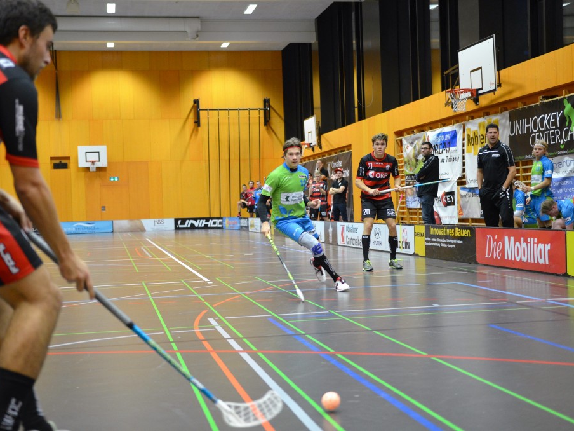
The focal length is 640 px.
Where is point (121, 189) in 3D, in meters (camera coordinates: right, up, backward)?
(-7.88, 1.23, -30.38)

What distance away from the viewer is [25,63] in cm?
231

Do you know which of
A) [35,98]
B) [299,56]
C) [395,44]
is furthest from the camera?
[299,56]

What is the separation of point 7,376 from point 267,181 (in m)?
5.77

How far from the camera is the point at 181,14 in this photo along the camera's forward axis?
25.6 m

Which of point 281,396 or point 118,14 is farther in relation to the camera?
point 118,14

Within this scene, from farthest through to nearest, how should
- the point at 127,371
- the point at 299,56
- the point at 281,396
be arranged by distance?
the point at 299,56, the point at 127,371, the point at 281,396

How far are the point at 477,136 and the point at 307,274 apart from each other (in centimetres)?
670

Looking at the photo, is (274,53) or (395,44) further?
(274,53)

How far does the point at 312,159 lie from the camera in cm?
2693

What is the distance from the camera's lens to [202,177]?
31.1 metres

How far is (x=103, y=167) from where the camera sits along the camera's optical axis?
98.7 feet

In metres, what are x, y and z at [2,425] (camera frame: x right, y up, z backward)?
(-0.97, -0.72, -2.17)

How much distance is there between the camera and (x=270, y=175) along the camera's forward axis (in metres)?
7.76

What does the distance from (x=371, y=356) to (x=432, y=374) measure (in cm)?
56

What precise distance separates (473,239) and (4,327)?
873cm

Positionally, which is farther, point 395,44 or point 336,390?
point 395,44

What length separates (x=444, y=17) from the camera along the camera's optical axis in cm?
1615

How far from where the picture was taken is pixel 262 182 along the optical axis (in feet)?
104

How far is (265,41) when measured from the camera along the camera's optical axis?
27.8 m

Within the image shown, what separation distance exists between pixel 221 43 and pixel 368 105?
35.3 ft

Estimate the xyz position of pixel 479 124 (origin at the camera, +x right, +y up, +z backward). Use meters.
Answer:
(4.20, 1.98, -14.02)

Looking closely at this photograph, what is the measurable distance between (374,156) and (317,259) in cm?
230
